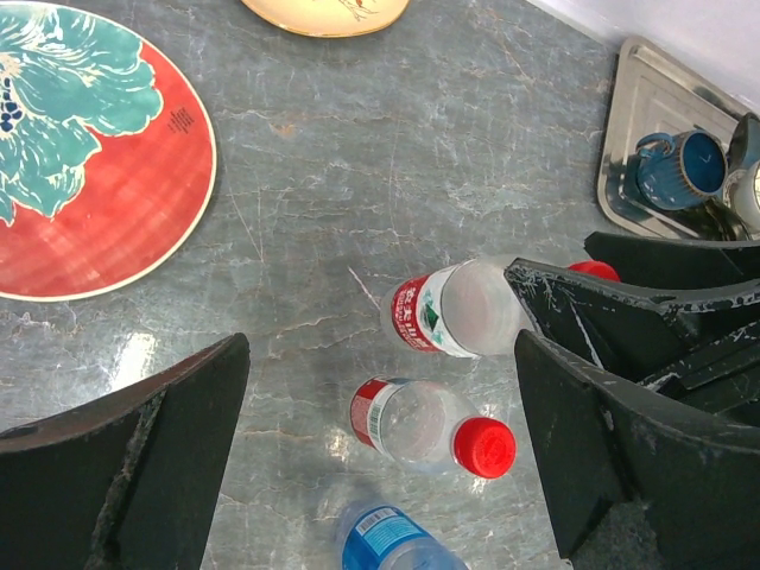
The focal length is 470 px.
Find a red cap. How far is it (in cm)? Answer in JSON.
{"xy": [483, 442], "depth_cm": 25.0}
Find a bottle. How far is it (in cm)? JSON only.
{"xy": [418, 422], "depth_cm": 29.2}
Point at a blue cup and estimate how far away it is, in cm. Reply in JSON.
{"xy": [682, 171], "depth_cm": 50.3}
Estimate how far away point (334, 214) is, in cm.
42.2
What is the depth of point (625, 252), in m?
0.27
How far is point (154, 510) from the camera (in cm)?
9.0
